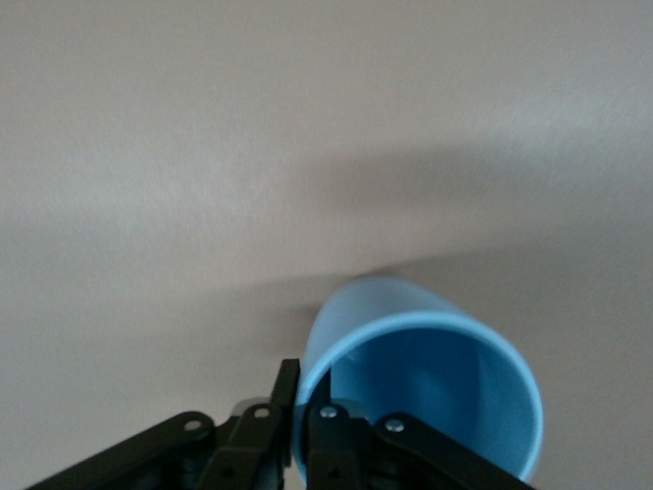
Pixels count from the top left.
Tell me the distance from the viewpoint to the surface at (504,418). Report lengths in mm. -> 155
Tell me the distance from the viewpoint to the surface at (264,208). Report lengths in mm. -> 216
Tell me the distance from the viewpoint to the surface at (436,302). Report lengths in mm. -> 163
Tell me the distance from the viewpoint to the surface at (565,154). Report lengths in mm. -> 212
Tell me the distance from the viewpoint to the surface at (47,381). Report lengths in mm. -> 231
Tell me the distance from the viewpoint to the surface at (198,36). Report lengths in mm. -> 203
